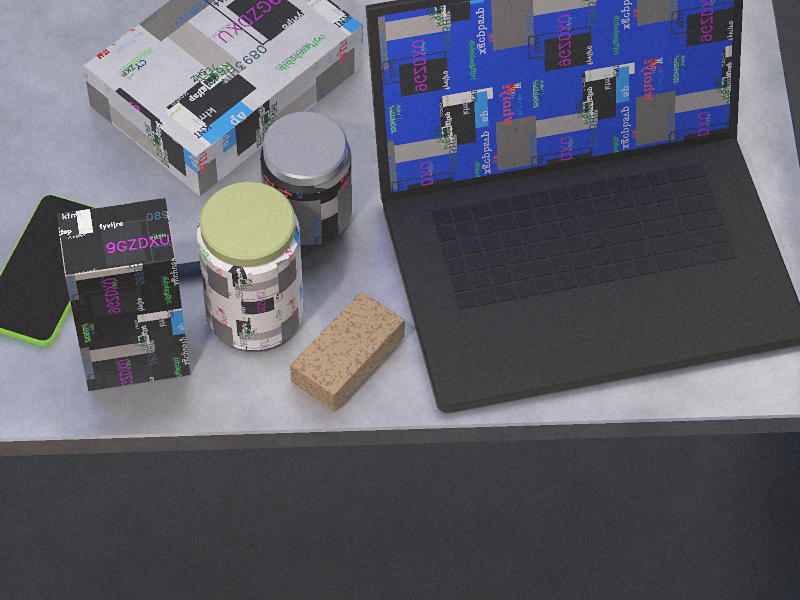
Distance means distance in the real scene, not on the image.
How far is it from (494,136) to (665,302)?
22.1 centimetres

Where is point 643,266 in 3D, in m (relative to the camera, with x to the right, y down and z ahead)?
(0.224, -0.031, 2.121)

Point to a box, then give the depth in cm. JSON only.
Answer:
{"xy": [347, 351], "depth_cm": 204.8}

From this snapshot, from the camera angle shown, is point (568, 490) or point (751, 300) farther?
point (568, 490)

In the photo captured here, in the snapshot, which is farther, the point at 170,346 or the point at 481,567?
the point at 481,567

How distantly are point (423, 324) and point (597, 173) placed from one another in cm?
23.7

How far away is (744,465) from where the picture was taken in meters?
2.73

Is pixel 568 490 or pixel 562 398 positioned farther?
pixel 568 490

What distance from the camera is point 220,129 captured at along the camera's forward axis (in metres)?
2.14

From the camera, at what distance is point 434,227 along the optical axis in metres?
2.14

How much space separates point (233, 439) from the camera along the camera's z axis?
2.04 metres

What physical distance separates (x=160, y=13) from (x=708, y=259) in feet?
1.88

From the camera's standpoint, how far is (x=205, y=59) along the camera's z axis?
2184mm

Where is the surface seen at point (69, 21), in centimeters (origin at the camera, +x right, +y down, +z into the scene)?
(-32.8, -27.6, 229.0)

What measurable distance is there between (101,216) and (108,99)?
0.923 ft

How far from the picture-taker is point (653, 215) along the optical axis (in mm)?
2152

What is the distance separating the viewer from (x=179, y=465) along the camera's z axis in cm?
271.7

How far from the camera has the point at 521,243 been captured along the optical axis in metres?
2.13
